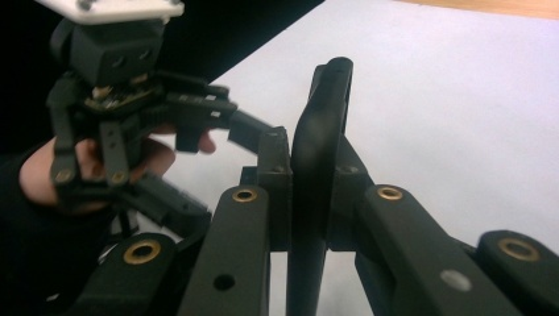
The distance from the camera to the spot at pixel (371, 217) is 2.7 in.
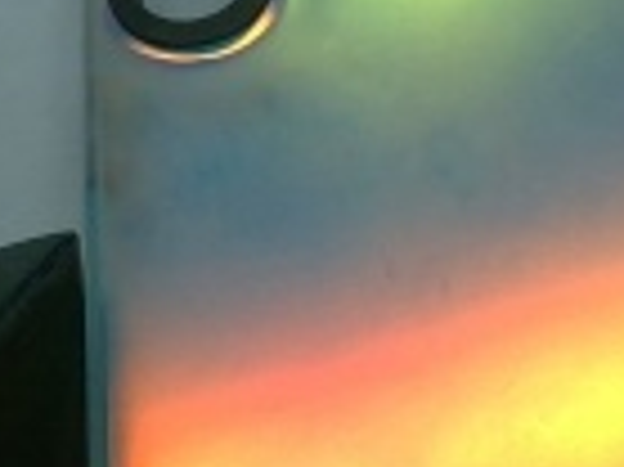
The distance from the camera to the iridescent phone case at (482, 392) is 3.2 in.
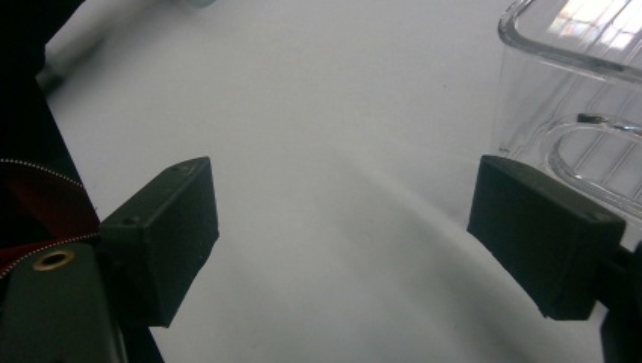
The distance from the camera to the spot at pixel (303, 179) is 6.7 in.
